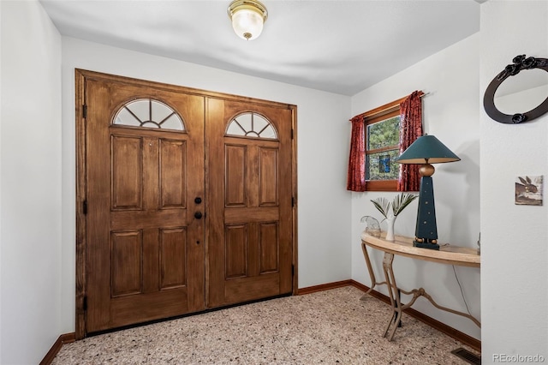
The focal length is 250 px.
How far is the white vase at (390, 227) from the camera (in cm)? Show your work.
Endpoints: (391, 215), (389, 241)
Actual span ≈ 23.6 cm
Span in the image = √((391 − 389)² + (241 − 215)²) = 26 px
Distance = focal length × actual span ÷ span in the image = 250 × 23.6 ÷ 26 = 226.9 cm
